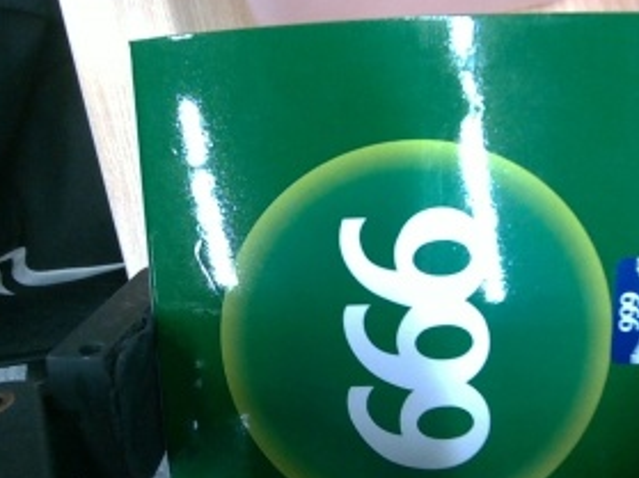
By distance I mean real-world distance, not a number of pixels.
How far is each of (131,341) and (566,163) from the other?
0.07m

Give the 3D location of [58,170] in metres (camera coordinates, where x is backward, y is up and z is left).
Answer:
(-0.297, 0.039, 0.149)

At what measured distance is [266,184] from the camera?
7.0 centimetres

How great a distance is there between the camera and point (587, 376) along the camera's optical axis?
0.07 meters

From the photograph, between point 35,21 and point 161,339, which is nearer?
point 161,339

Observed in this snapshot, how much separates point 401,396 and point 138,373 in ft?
0.12

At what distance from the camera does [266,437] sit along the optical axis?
0.07 metres

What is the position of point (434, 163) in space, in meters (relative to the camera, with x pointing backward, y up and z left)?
(-0.067, 0.010, -0.016)

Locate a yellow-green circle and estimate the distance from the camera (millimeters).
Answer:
(420, 328), 69 millimeters

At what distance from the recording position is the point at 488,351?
69 millimetres

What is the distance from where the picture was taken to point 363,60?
66 mm

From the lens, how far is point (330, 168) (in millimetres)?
68

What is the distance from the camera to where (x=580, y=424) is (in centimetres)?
7.0

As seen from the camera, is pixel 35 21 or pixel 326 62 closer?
pixel 326 62

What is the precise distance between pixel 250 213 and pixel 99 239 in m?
0.29

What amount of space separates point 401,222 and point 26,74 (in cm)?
25.0

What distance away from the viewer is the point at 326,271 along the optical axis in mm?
70

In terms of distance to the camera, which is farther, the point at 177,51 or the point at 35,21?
the point at 35,21
